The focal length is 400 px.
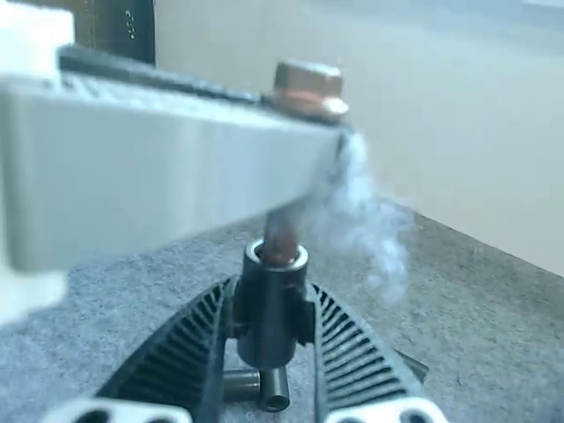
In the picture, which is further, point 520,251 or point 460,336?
point 520,251

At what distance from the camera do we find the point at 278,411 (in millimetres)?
241

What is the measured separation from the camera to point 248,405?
0.795 ft

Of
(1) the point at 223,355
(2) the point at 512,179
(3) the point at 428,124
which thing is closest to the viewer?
(1) the point at 223,355

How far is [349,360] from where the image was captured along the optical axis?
0.088 metres

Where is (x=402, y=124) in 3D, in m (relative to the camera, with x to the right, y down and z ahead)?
(0.132, -0.105, 0.477)

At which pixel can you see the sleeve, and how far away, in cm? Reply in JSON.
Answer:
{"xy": [269, 330], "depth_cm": 11.1}

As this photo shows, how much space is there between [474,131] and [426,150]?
2.18 inches

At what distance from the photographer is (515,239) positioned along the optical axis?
43.7cm

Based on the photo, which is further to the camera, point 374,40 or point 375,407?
point 374,40

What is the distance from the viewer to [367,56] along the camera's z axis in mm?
478

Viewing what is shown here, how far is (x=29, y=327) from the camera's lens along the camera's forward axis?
0.268 metres

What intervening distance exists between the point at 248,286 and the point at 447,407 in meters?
0.218

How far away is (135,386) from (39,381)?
0.687 ft

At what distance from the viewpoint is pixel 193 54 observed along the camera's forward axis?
0.660 m

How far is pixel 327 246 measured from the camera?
1.323 feet

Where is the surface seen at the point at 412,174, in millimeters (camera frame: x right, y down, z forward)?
(148, -46, 487)

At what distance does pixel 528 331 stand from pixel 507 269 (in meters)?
0.093
